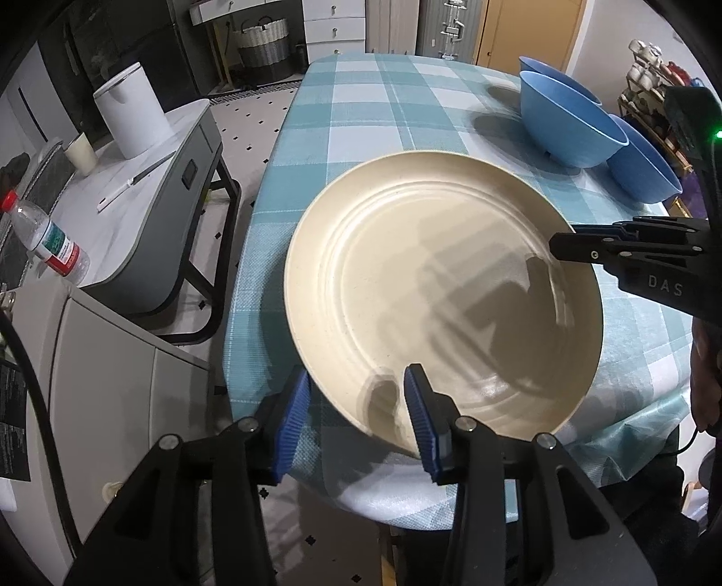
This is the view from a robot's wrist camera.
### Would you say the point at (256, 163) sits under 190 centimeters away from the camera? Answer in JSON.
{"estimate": true}

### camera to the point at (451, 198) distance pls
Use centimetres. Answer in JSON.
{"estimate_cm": 18.0}

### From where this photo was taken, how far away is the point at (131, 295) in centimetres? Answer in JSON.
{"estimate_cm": 35.5}

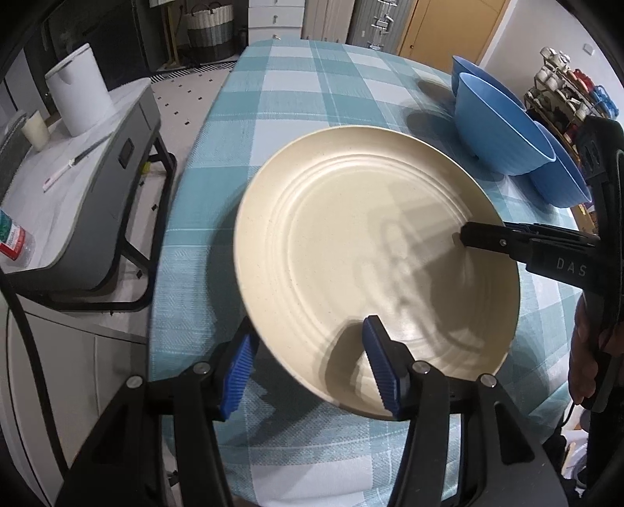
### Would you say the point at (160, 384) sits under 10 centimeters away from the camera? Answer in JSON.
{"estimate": true}

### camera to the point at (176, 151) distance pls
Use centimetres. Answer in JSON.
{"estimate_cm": 74.4}

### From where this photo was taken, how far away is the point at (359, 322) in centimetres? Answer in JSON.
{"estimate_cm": 13.0}

